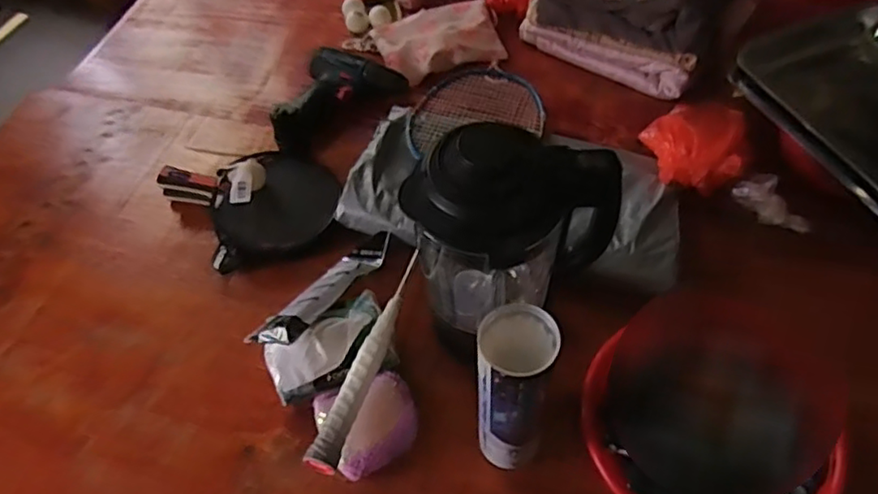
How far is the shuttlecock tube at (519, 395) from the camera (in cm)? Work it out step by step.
Endpoints: (516, 303), (516, 468)
Real size ~ 15.5 cm
Size in the image = 468 - 303 = 165 px
Focal length ~ 630 px
Distance from the camera = focal length * real size / size in the image = 630 * 15.5 / 165 = 59.2 cm
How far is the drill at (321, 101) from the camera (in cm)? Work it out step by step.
Endpoints: (280, 151), (402, 75)
Real size ~ 22.0 cm
Size in the image = sqrt((402 - 280)**2 + (151 - 75)**2) = 144 px
Distance from the camera = focal length * real size / size in the image = 630 * 22.0 / 144 = 96.2 cm
